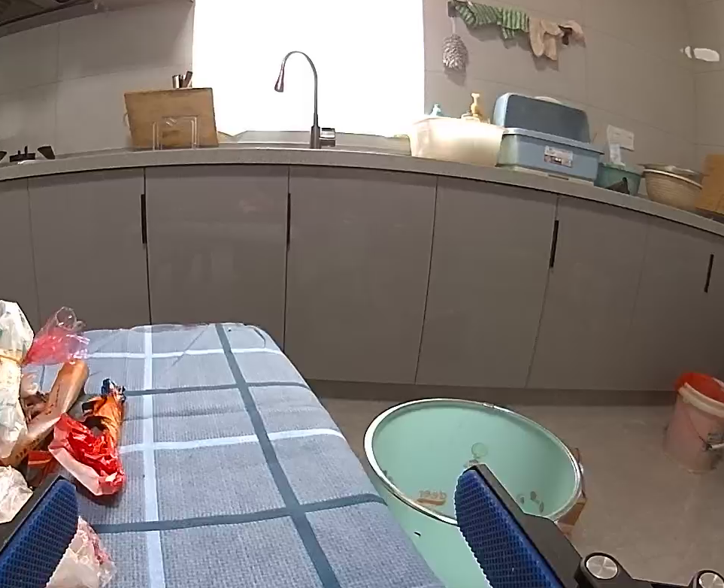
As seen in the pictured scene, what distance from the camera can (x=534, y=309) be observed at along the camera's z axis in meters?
1.47

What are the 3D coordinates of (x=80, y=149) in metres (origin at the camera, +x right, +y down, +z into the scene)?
(-1.178, -0.670, 1.678)

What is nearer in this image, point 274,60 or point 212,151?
point 212,151

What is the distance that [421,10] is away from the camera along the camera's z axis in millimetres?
1698

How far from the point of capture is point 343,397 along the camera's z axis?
4.887 feet

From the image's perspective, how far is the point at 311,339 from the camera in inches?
56.13

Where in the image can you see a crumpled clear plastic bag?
(77, 572)

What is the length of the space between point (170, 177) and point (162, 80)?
733 millimetres

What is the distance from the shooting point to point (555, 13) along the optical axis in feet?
5.65

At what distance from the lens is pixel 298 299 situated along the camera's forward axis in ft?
4.55

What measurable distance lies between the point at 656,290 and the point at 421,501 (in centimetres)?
144.3

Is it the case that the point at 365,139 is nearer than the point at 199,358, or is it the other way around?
the point at 199,358

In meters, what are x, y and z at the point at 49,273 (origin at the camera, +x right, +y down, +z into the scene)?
(-1.012, -0.092, 1.274)

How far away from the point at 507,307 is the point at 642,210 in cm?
62.9

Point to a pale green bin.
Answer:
[471,459]

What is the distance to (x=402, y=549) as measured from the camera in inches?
11.34

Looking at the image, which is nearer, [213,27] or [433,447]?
[433,447]

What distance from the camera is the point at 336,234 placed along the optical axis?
134.5 cm

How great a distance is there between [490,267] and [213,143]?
1094 mm
